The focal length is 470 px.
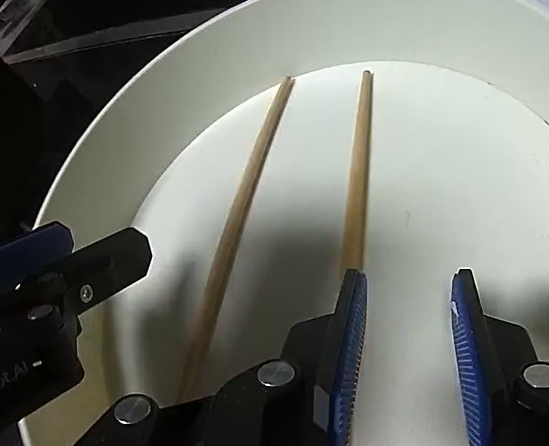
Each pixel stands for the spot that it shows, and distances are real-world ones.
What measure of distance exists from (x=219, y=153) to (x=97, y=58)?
34.7cm

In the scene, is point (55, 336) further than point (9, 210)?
No

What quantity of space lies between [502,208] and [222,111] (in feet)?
0.596

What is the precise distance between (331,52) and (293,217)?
0.330 feet

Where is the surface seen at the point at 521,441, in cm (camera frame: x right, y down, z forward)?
(3.8, 3.8, 6.4)

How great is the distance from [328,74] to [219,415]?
0.228 meters

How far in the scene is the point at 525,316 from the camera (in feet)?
0.510

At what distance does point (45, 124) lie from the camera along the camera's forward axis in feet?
1.118

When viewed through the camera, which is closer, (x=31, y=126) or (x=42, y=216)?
(x=42, y=216)

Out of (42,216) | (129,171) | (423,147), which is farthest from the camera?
(129,171)

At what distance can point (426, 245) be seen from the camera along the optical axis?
0.190m

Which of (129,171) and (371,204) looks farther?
(129,171)

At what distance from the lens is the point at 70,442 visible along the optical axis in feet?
0.632

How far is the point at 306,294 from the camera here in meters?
0.208

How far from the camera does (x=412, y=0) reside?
0.671 feet

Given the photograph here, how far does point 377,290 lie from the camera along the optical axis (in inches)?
7.56

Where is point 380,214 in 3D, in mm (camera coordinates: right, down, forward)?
(48, -4, 207)

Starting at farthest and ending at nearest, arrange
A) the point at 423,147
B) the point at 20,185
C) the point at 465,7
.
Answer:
1. the point at 20,185
2. the point at 423,147
3. the point at 465,7

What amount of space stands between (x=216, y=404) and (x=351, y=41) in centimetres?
22.1

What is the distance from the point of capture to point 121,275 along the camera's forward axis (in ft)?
0.513

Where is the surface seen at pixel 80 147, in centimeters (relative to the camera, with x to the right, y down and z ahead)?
(-11.6, -4.0, 25.5)

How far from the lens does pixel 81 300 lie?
138 mm
